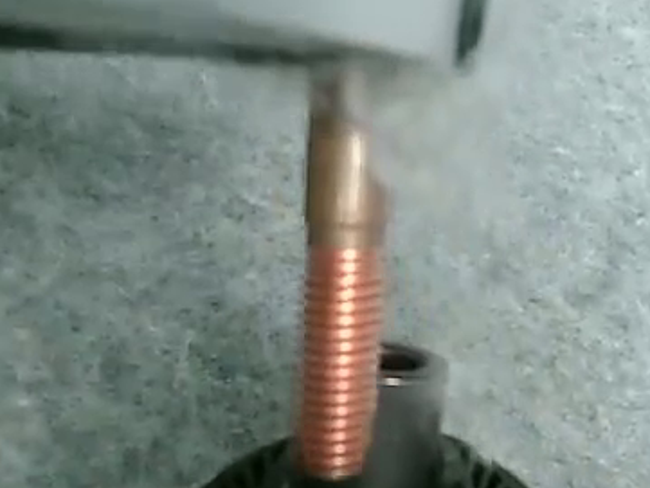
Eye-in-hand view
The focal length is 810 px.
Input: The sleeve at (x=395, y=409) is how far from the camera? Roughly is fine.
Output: Looks like 11 centimeters.
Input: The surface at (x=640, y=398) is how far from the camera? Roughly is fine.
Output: Looks like 22 centimeters.
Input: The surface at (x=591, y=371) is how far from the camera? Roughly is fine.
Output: Looks like 22 centimeters.
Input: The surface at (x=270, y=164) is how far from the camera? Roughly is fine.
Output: Looks like 24 centimeters.
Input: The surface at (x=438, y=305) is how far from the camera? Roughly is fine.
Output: Looks like 22 centimeters.
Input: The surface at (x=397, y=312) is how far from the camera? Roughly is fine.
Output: Looks like 22 centimeters.
